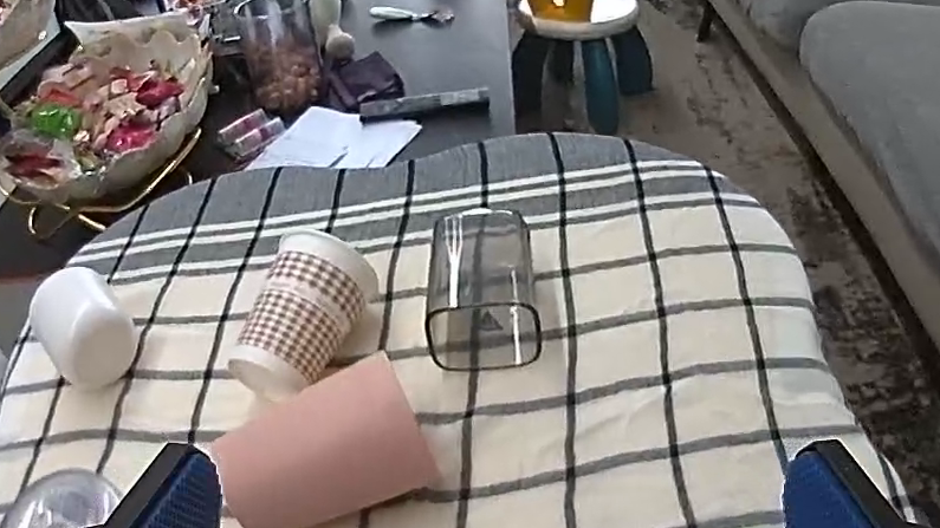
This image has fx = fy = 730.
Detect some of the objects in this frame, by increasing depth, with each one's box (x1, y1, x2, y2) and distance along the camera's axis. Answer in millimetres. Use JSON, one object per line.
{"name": "white cup", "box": [30, 267, 137, 387], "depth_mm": 412}
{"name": "checkered paper cup", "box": [227, 232, 378, 400], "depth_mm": 423}
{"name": "gray transparent glass", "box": [426, 209, 542, 371], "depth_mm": 470}

